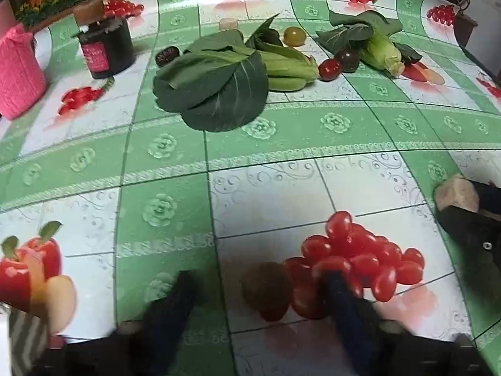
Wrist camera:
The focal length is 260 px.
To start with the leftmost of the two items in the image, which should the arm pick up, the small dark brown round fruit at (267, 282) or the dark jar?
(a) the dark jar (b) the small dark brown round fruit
a
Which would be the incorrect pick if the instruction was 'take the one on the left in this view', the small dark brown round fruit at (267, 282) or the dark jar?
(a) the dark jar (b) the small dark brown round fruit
b
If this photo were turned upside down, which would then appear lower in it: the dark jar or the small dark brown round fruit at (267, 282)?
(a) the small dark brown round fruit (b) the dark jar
b
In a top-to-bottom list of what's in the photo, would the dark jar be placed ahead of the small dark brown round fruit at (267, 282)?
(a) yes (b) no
a
